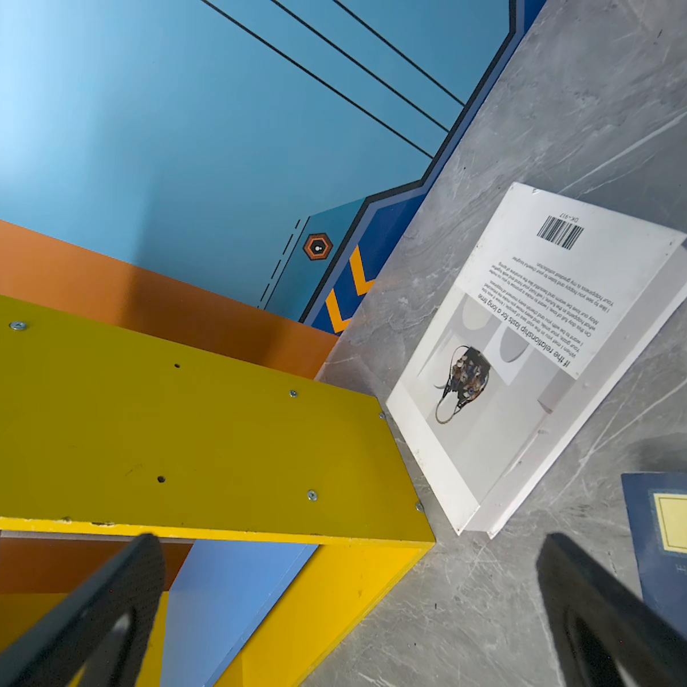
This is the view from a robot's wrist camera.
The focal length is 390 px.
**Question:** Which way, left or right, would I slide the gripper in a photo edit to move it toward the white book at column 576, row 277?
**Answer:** right

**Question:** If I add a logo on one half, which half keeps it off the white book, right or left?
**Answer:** left

